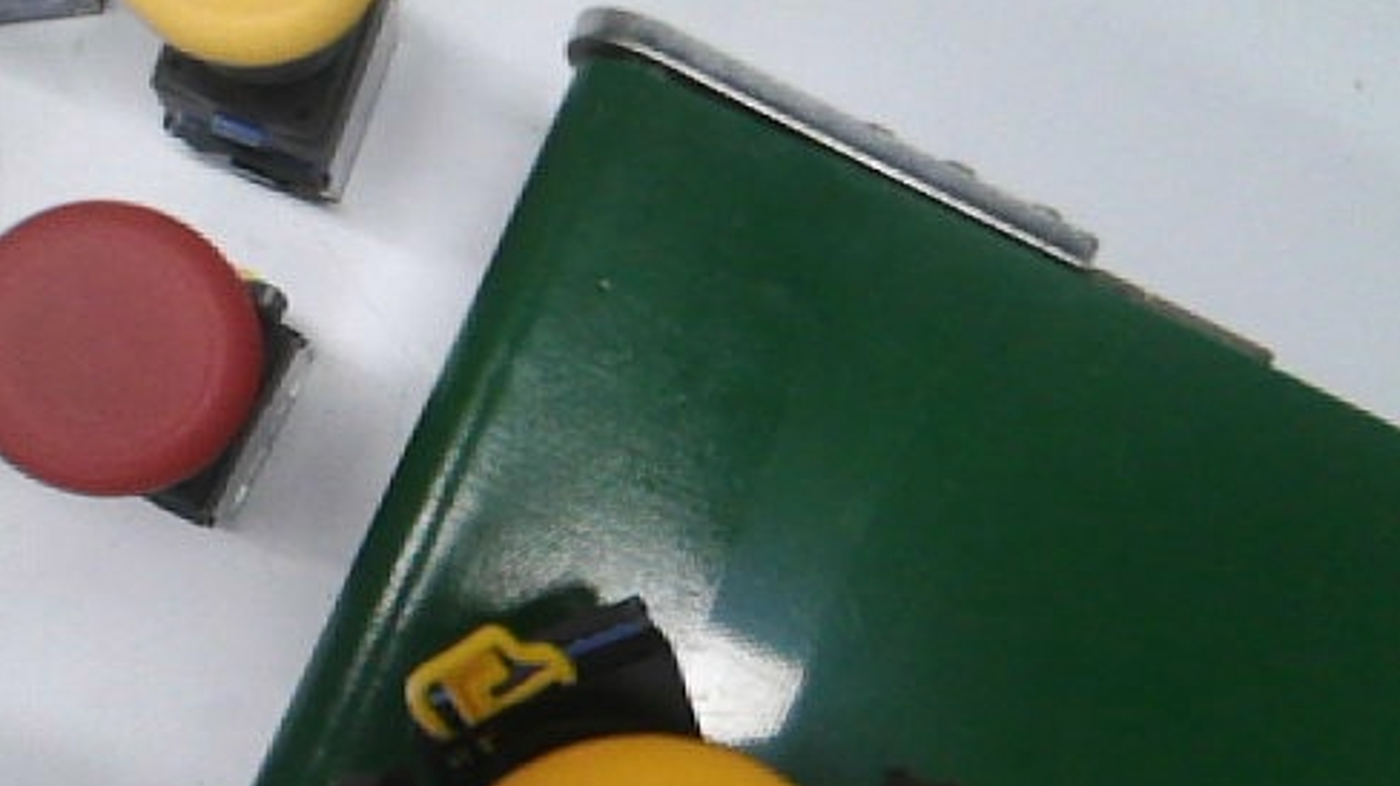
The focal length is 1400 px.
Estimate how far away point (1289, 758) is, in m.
0.211
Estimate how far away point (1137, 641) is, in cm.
20.8
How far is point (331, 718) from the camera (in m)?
0.192
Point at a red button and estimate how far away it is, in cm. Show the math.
Location: (107, 337)
Endpoints: (107, 202), (107, 494)
Apparent span = 494 - 202 = 292 px
Real span: about 3.8 cm
Depth = focal length * real span / apparent span = 1400 * 3.8 / 292 = 18.2 cm
